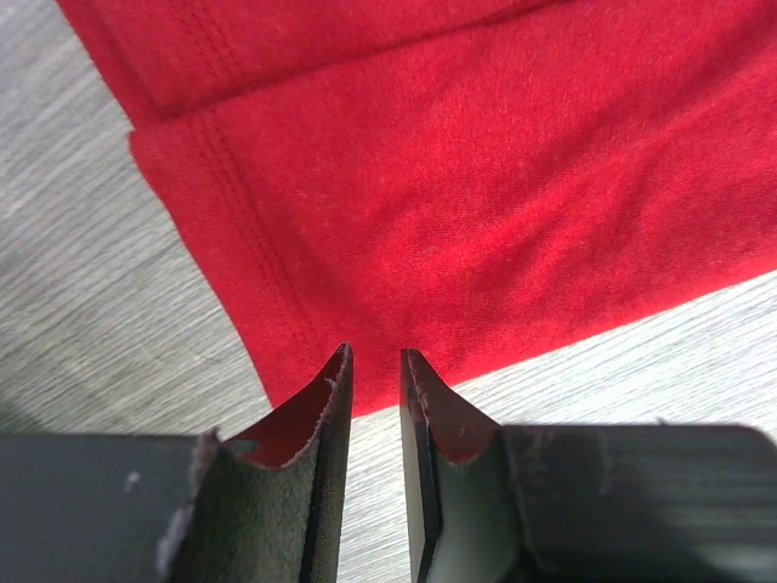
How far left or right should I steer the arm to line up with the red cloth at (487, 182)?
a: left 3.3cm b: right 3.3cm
b
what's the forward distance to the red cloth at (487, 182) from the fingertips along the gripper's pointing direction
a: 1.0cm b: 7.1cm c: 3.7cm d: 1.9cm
c
